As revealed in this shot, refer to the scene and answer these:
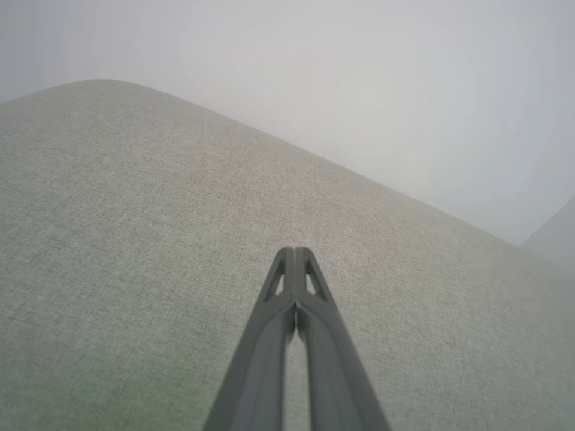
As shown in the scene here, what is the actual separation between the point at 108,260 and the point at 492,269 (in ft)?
1.40

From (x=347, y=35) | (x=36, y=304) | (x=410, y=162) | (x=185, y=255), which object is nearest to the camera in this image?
(x=36, y=304)

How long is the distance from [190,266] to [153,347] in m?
0.06

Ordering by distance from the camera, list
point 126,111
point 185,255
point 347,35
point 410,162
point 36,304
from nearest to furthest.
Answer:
1. point 36,304
2. point 185,255
3. point 126,111
4. point 347,35
5. point 410,162

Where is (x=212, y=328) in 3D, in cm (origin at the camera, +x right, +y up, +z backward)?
(-4.8, -7.3, -19.1)

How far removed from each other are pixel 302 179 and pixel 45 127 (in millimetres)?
278

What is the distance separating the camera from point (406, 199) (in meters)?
0.45

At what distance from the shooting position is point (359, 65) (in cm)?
55.5

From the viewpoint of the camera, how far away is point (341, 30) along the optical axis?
1.704 ft

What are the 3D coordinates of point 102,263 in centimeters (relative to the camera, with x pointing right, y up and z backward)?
(-12.3, -3.2, -19.6)

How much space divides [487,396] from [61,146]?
431 millimetres

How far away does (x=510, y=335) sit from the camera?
0.28 m

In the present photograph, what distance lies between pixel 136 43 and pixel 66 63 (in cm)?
16.9

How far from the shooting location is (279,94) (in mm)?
606

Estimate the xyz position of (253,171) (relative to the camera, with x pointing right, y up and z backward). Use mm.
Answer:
(-41, 53, -346)

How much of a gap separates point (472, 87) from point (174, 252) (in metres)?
0.63

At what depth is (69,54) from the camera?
592 mm

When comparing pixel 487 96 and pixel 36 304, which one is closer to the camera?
pixel 36 304

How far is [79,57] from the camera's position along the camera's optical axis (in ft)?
1.96

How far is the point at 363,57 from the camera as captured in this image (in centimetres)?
54.5

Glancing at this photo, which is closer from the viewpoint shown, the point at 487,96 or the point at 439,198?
the point at 487,96

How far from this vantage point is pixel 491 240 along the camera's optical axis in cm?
44.2

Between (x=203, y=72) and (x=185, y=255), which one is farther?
(x=203, y=72)
